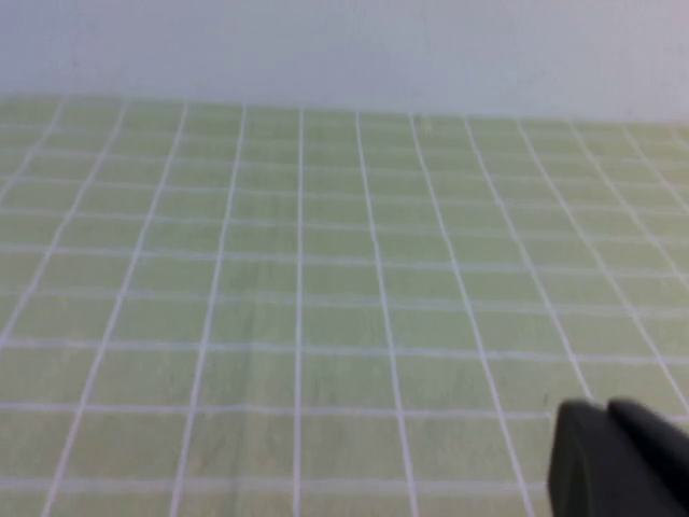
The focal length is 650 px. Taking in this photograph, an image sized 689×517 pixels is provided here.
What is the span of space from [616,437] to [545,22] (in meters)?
0.510

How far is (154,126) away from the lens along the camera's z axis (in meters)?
0.506

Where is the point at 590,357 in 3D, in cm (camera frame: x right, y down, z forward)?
(13.0, 4.4, 34.5)

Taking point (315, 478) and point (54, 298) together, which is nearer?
point (315, 478)

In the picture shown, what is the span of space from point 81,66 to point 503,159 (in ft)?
1.130

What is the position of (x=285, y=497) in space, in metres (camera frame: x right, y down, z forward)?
(-0.022, 0.090, 0.263)

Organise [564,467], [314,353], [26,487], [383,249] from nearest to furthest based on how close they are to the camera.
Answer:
[564,467] < [26,487] < [314,353] < [383,249]

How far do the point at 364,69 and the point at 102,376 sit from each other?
352 millimetres

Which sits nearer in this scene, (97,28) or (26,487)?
(26,487)

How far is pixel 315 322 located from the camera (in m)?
0.346

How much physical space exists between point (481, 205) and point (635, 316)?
13.0cm

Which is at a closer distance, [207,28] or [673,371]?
[673,371]

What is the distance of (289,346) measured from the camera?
1.082 ft

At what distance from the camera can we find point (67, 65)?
0.525 m

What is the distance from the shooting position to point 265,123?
529mm

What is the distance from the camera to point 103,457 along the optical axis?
27.0cm

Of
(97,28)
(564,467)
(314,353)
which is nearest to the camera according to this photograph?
(564,467)

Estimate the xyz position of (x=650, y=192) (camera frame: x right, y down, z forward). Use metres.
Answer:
(0.233, -0.061, 0.497)

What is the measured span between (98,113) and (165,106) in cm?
5.2

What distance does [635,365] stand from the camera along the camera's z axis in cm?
34.3

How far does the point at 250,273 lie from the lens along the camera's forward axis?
0.374 meters

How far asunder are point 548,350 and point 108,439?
0.220m

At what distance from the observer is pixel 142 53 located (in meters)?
0.524
